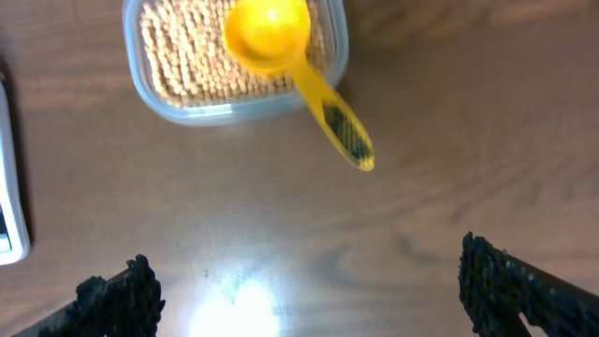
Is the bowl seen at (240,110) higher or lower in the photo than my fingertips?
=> higher
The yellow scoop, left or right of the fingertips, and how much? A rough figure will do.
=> left: 1in
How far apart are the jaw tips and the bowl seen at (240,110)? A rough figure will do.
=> 6in
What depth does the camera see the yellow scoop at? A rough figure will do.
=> 9in
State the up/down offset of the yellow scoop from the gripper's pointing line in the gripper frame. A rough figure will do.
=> up: 3in
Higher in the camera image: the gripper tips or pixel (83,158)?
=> pixel (83,158)
